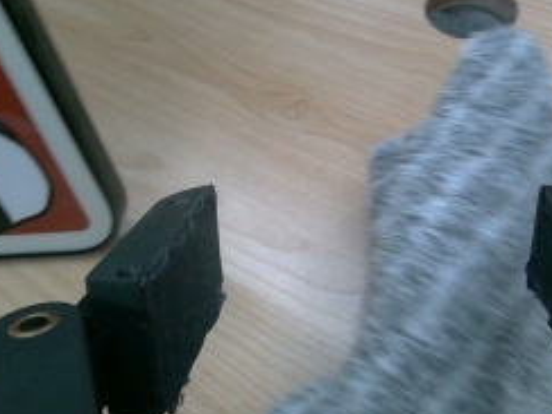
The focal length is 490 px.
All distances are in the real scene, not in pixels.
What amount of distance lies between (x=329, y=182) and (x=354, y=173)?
0.039 ft

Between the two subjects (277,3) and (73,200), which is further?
(277,3)

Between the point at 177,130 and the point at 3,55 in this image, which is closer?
the point at 3,55

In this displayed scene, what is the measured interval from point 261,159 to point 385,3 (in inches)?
4.73

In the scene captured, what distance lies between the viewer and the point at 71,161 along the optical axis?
7.41 inches

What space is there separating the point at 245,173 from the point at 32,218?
87 mm

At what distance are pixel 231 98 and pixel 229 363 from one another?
5.15 inches

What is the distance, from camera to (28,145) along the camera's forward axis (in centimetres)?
18.5

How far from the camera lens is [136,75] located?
274 mm

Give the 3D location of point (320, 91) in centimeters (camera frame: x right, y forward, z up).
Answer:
(2.3, 24.3, 5.8)

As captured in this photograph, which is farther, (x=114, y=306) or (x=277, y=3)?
(x=277, y=3)

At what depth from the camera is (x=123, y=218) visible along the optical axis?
228mm

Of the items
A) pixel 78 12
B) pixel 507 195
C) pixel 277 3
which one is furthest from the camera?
pixel 78 12

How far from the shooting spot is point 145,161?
0.795ft

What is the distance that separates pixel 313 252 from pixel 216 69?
12.2 cm

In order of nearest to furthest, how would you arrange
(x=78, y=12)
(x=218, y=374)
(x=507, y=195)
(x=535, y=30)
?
(x=507, y=195)
(x=218, y=374)
(x=535, y=30)
(x=78, y=12)

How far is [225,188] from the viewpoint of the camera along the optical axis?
22.5cm

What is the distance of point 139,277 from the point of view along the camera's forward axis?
7.1 centimetres

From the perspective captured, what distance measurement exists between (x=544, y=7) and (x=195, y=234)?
246mm

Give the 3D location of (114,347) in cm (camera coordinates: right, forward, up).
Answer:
(-2.2, 7.3, -2.0)

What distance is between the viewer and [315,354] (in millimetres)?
181

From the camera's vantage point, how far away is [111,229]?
212mm

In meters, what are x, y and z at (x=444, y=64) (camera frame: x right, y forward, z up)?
(0.084, 0.236, 0.071)
